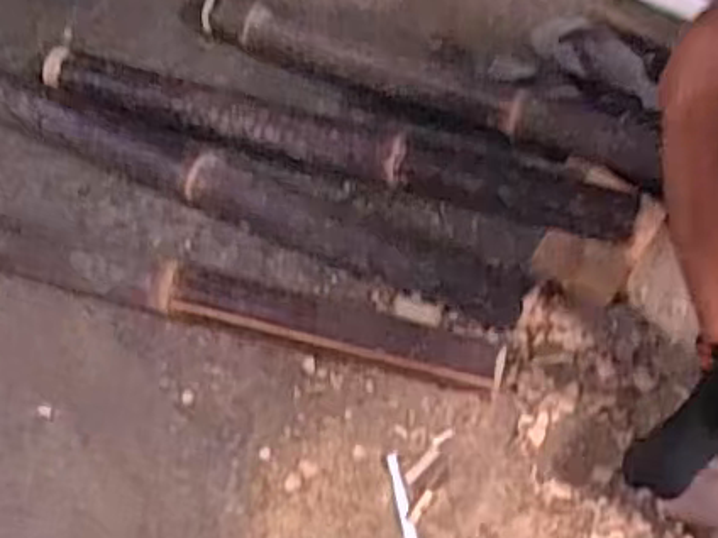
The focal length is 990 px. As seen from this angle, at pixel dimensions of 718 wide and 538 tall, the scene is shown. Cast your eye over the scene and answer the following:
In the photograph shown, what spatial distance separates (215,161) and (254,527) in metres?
0.438

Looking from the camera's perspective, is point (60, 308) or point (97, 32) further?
point (97, 32)

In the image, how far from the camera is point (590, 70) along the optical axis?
1.364 m

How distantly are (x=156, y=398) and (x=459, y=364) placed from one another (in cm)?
34.6

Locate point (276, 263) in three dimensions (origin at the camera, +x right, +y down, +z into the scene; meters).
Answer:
(-0.102, -0.007, 1.239)

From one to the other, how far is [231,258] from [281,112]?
19.2cm

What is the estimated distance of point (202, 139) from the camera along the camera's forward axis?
1.257 metres

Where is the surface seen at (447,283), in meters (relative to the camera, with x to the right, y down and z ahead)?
(0.105, 0.017, 1.176)

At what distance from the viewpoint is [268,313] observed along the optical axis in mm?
1119

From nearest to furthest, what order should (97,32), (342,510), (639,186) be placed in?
1. (342,510)
2. (639,186)
3. (97,32)

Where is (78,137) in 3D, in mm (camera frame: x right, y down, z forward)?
(-359, -168, 1277)

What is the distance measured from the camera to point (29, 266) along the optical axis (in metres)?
1.182

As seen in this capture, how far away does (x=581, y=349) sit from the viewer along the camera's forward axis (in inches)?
46.87

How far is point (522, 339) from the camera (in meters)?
1.175

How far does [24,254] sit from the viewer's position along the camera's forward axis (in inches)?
46.58

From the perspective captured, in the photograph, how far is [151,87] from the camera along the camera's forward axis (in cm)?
127.5

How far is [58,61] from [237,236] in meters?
0.332

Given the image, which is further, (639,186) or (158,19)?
(158,19)

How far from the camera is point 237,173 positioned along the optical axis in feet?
3.894

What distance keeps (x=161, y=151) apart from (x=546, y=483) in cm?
61.8

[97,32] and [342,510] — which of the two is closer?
[342,510]

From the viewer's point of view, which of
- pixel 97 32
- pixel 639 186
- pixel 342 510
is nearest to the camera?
pixel 342 510

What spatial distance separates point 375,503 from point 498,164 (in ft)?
1.424
